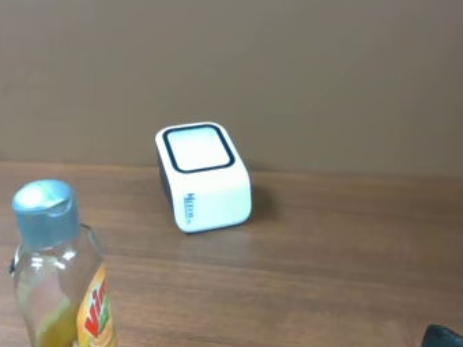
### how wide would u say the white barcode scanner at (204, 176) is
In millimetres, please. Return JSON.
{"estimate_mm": 94}

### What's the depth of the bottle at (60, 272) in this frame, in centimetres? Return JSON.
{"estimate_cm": 22.6}

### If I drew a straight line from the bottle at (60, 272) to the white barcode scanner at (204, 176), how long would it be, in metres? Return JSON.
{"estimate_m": 0.272}

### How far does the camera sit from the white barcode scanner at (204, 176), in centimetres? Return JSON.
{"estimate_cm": 48.3}

